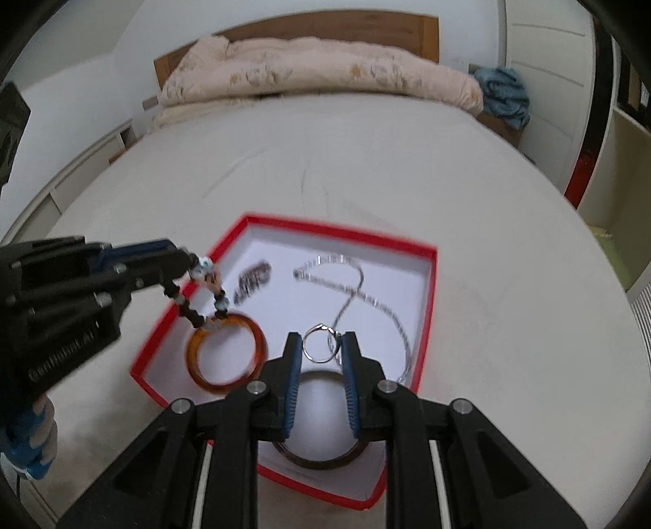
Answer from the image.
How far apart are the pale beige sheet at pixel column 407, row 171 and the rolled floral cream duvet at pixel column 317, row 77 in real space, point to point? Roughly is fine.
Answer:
~814 mm.
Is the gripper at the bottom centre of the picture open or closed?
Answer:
Partly open
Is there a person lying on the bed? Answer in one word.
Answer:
No
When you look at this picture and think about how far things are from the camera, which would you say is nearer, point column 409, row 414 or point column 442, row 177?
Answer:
Point column 409, row 414.
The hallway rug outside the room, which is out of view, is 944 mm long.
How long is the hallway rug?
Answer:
944 mm
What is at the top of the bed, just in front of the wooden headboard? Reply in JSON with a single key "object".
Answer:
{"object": "rolled-up floral duvet"}
